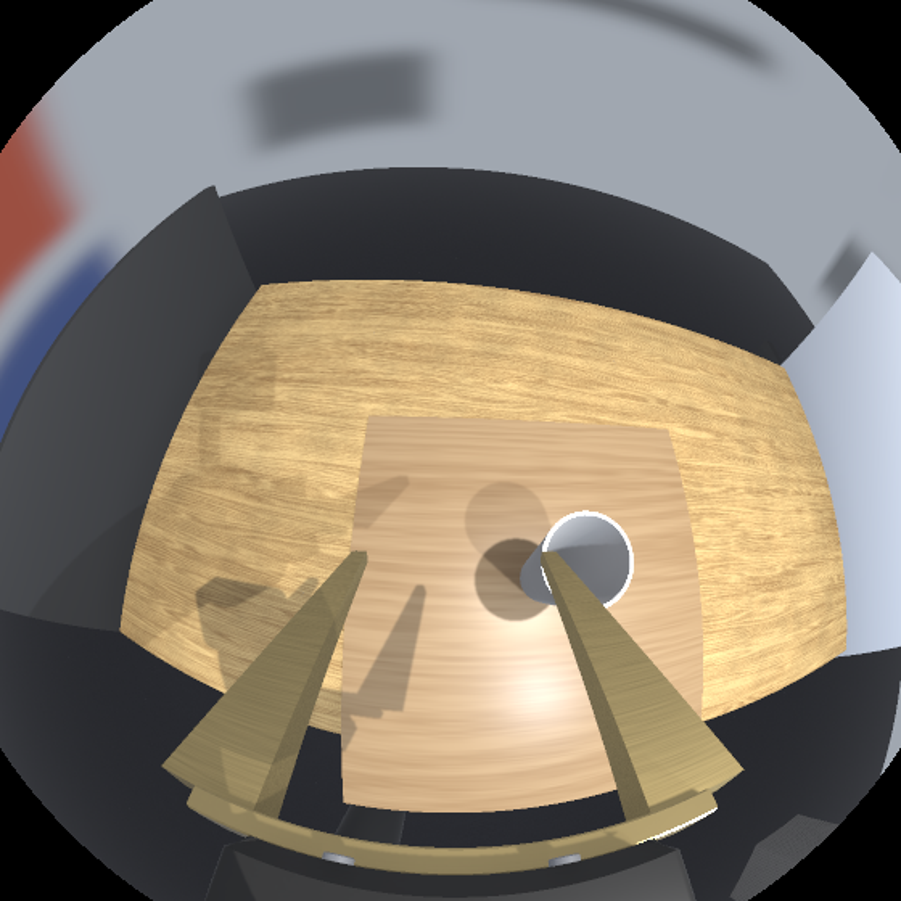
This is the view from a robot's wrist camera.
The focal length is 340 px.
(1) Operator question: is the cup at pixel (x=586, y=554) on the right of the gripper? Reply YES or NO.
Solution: YES
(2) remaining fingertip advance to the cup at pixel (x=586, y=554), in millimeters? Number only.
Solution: 103
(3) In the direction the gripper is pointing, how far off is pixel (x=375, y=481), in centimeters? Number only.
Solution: 19.1
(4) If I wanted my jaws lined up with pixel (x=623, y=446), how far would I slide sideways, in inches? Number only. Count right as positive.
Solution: 7.8
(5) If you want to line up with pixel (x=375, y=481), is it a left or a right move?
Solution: left
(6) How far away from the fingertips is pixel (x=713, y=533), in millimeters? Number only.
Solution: 364
